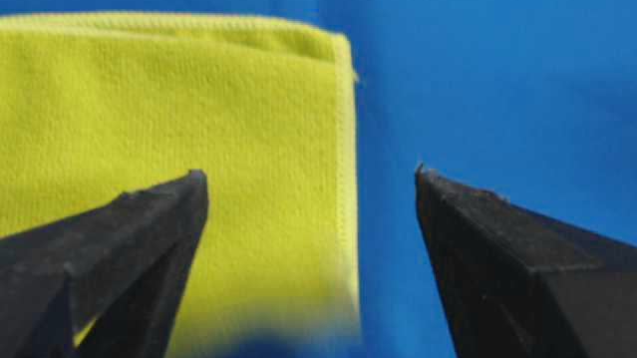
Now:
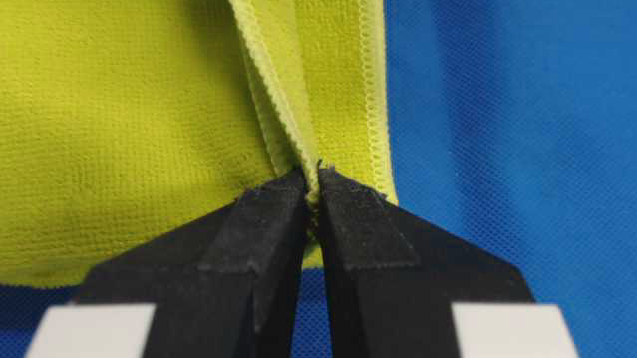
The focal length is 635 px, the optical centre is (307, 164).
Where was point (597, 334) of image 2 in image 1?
out of view
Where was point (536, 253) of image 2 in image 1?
out of view
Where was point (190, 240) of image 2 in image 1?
on the gripper
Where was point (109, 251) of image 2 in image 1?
out of view
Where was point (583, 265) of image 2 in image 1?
out of view
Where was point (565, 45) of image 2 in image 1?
hidden
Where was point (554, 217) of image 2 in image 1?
out of view
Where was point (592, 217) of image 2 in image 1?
out of view
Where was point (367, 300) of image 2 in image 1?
on the gripper
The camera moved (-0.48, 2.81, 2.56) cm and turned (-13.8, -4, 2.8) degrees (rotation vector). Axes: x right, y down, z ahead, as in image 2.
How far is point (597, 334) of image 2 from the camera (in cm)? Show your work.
Match in image 1: out of view, so can't triangulate
Depth by eye ≈ 16.4 cm
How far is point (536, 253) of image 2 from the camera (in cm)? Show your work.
Match in image 1: out of view, so can't triangulate
Depth by eye ≈ 16.6 cm
